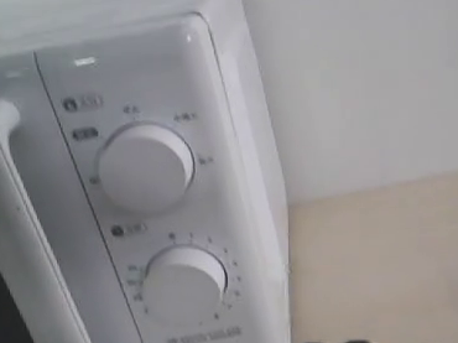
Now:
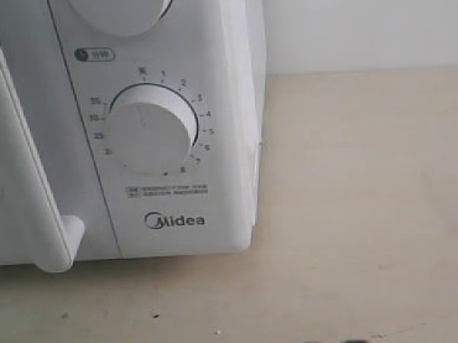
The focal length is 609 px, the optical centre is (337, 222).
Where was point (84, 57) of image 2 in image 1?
[120, 232]
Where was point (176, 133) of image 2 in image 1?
[206, 285]
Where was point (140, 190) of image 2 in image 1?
[179, 340]
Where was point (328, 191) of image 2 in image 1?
[357, 311]
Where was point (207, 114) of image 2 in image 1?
[234, 264]
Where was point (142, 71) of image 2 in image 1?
[172, 236]
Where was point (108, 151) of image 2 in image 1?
[147, 311]
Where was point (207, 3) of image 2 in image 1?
[223, 171]
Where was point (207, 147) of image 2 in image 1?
[236, 293]
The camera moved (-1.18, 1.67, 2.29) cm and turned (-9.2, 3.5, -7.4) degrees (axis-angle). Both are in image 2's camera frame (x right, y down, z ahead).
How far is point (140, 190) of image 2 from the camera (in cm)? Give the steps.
Match in image 1: (179, 340)
Lens distortion: small
Corrected for the turn = (179, 340) rotated by (9.2, -3.5, 7.4) degrees = (134, 219)
Shift in y = 219 - 190 = 29 px
Pixels from centre = 219 - 222 = -3 px
Depth = (focal length · move down - pixels from centre · move ahead) / shift = (609 · 1.67 - (-3) · 2.29) / 29 = (1017.03 - (-6.87)) / 29 = 1023.9 / 29 = 35.3 cm
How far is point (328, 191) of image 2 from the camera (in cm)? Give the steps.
Match in image 1: (357, 311)
Lens distortion: small
Corrected for the turn = (357, 311) rotated by (9.2, -3.5, 7.4) degrees = (315, 212)
Shift in y = 212 - 191 = 21 px
Pixels from centre = 212 - 222 = -10 px
Depth = (focal length · move down - pixels from centre · move ahead) / shift = (609 · 1.67 - (-10) · 2.29) / 21 = (1017.03 - (-22.9)) / 21 = 1039.93 / 21 = 49.5 cm
